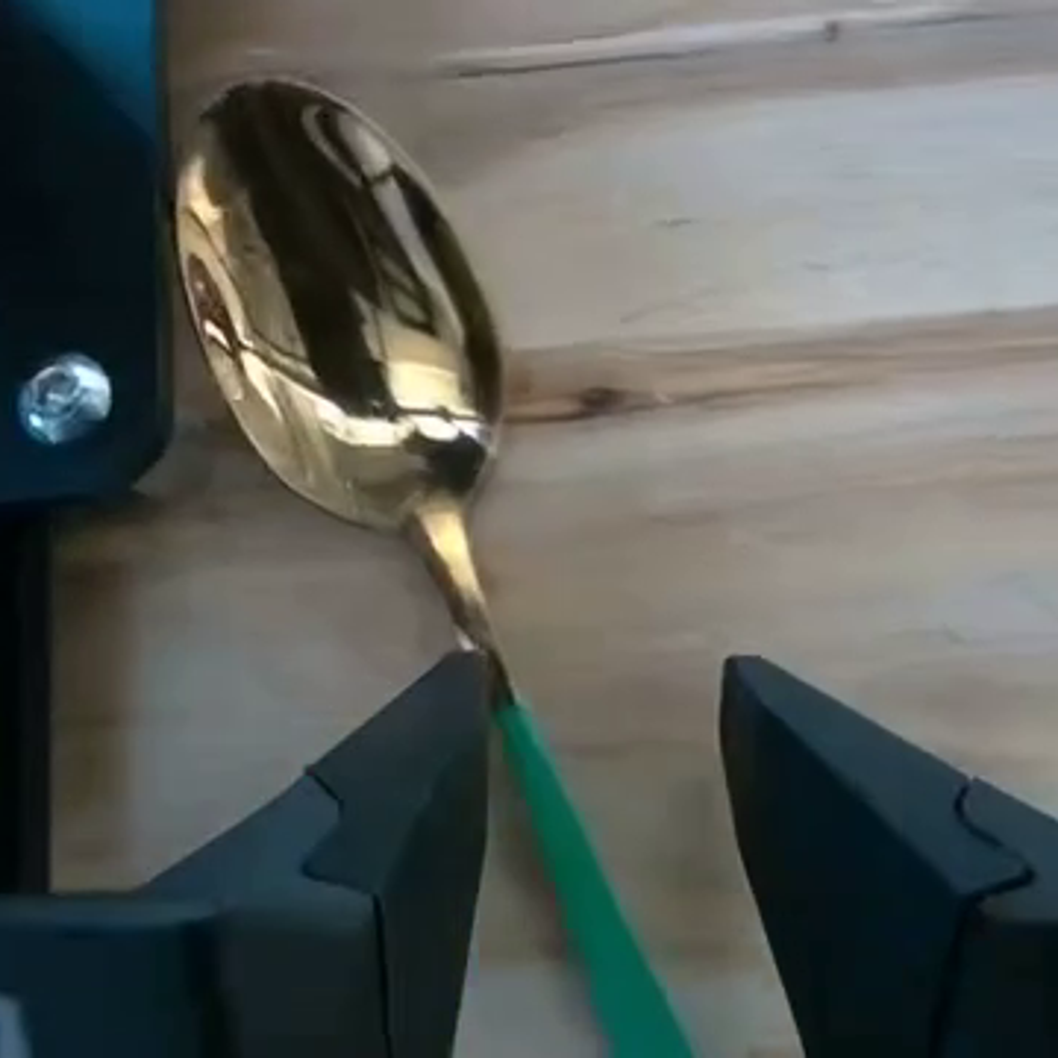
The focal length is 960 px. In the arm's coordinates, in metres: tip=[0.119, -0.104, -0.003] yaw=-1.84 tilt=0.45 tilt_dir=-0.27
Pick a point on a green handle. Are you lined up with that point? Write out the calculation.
Green handle: pixel (571, 868)
Spot straight below the gripper: (614, 696)
Gap right in the image ≈ -0.006 m
Gap up in the image ≈ -0.020 m
Image right, in the arm's axes = (cos(yaw), sin(yaw)) = (cos(-1.84), sin(-1.84)) = (-0.266, -0.964)
Image up, in the arm's axes = (-sin(yaw), cos(yaw)) = (0.964, -0.266)
Move = gap right × image right + gap up × image up = -0.006 × (-0.266, -0.964) + (-0.020) × (0.964, -0.266) = (-0.018, 0.011) m
Goal = tip + move = (0.119, -0.104) + (-0.018, 0.011) = (0.101, -0.093) m
Distance to move = √((-0.018)² + 0.011²) = 0.021 m
Lined up (within 0.02 m)? 0.021 ≥ 0.02, so no
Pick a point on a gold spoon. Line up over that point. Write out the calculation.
Gold spoon: pixel (336, 324)
Spot straight below the gripper: (614, 696)
Gap right in the image ≈ -0.034 m
Gap up in the image ≈ 0.046 m
Image right, in the arm's axes = (cos(yaw), sin(yaw)) = (cos(-1.84), sin(-1.84)) = (-0.266, -0.964)
Image up, in the arm's axes = (-sin(yaw), cos(yaw)) = (0.964, -0.266)
Move = gap right × image right + gap up × image up = -0.034 × (-0.266, -0.964) + 0.046 × (0.964, -0.266) = (0.053, 0.021) m
Goal = tip + move = (0.119, -0.104) + (0.053, 0.021) = (0.172, -0.083) m
Distance to move = √(0.053² + 0.021²) = 0.057 m
Lined up before the move (within 0.02 m)? 0.057 ≥ 0.02, so no
